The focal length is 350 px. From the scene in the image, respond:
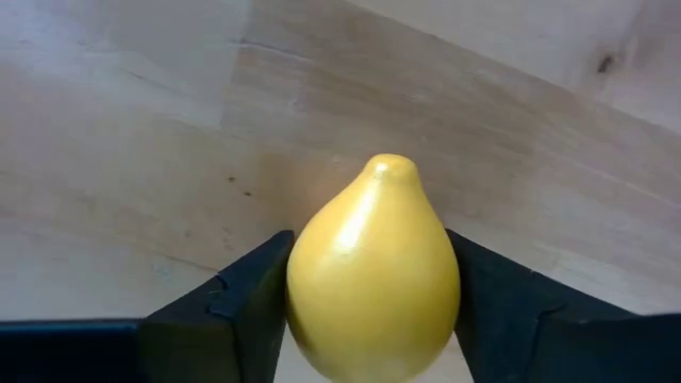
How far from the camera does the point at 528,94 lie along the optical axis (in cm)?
9.2

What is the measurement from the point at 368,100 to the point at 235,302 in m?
0.06

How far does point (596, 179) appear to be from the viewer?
0.10 meters

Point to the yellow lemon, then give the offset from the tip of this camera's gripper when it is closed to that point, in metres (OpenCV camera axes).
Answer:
[371,270], offset (-0.003, -0.001, -0.033)

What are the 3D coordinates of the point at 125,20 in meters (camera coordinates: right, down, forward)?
(-0.053, -0.042, 0.085)

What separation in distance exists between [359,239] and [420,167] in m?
0.03

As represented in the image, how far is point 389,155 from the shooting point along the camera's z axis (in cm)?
8.6

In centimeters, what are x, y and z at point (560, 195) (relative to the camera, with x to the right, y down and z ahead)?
(6.6, 0.1, 10.2)

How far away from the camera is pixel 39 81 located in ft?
0.29

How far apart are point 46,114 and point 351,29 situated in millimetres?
85

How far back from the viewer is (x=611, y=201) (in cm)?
10.3

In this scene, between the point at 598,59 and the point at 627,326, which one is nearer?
the point at 627,326

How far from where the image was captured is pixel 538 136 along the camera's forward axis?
96 millimetres

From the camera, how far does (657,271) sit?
111 mm

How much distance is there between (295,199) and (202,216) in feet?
0.09

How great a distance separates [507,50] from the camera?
0.09 meters

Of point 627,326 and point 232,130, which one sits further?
point 232,130

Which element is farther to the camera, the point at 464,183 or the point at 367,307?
the point at 464,183
